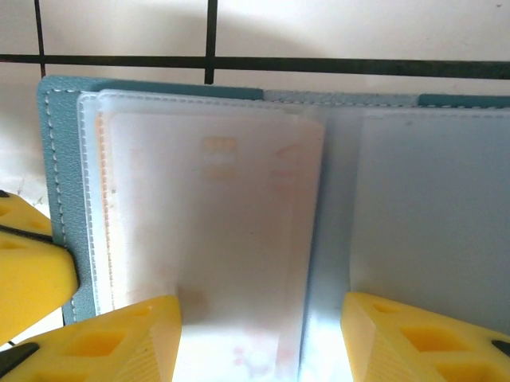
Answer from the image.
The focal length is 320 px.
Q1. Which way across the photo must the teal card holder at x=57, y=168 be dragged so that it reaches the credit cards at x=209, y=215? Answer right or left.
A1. Right.

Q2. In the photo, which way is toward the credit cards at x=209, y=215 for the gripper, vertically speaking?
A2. Up.

